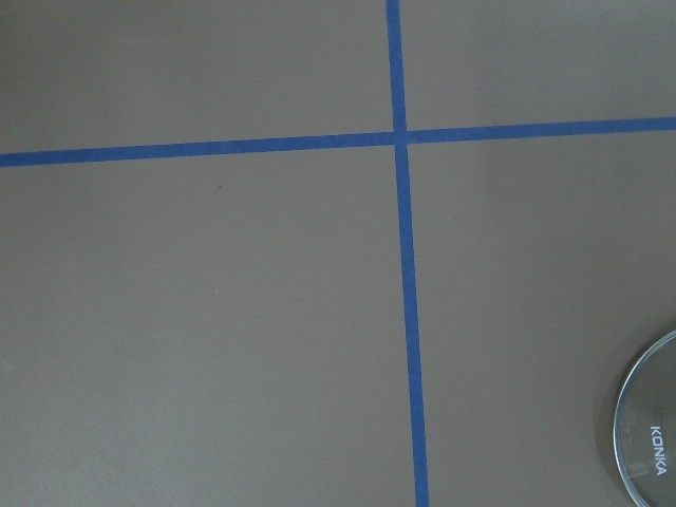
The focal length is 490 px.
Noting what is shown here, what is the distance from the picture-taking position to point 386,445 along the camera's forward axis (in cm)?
37.6

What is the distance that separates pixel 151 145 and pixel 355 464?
0.290 m

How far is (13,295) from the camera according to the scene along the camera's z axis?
0.375m

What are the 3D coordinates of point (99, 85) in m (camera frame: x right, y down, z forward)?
(-0.183, -0.131, 0.376)

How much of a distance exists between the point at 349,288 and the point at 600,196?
206 mm

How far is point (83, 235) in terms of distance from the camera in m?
0.376

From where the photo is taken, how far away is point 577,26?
377mm

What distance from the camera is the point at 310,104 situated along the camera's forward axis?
14.82 inches

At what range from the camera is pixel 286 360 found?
37.6cm

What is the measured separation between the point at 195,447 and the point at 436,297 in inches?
8.56

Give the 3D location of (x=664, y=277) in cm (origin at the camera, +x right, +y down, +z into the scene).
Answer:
(25.2, 1.7, 37.7)

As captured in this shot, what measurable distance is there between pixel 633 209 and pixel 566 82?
0.110 m

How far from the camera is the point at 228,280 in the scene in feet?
1.233

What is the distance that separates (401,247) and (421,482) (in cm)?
18.1

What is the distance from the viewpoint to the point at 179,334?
37.6cm

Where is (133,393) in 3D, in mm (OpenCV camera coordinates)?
(-157, 106, 375)

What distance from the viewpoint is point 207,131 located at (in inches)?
14.81

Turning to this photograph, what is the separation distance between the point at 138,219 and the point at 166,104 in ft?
0.298
